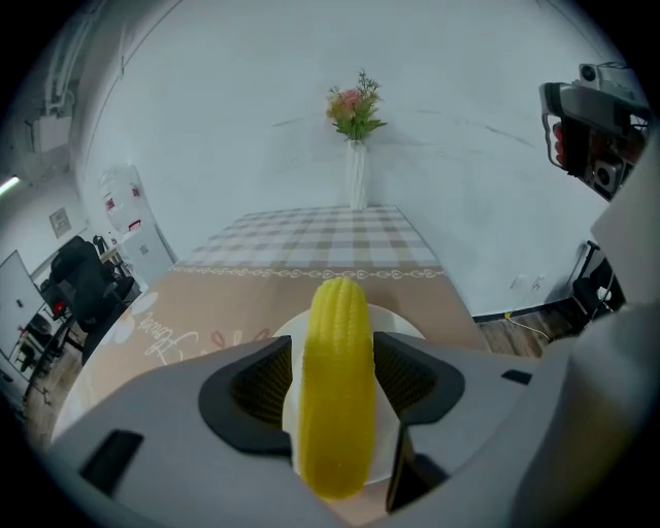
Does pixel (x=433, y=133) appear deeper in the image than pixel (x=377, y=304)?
yes

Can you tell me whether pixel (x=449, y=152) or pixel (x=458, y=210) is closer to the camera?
pixel (x=449, y=152)

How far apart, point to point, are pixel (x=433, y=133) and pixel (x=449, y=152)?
approx. 7.7 cm

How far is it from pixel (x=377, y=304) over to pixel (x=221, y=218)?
approx. 77.4 cm

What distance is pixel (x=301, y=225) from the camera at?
approx. 41.4 cm

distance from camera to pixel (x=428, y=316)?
approx. 15.3 cm

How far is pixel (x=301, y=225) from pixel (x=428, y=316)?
approx. 35.9 cm

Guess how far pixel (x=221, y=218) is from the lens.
approx. 63.5 cm

